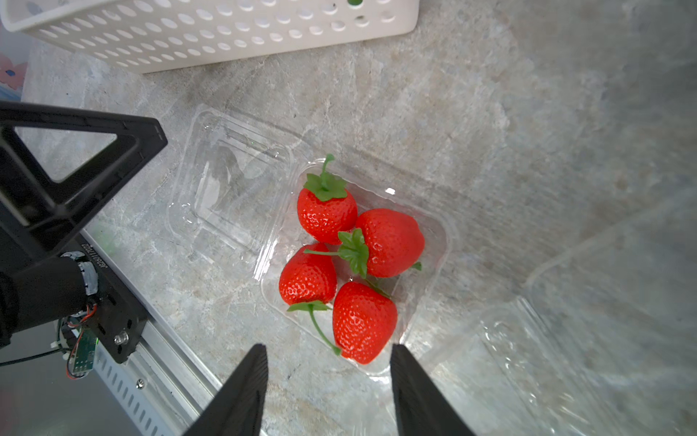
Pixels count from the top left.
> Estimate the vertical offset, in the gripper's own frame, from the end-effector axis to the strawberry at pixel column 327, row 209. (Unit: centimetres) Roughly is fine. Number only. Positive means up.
3
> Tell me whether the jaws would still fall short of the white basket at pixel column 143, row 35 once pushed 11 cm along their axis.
Yep
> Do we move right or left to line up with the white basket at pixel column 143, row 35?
left
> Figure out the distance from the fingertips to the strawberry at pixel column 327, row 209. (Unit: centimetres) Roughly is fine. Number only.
8
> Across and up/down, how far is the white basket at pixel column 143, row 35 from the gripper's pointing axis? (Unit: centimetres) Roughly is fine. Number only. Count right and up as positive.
[-13, 12]
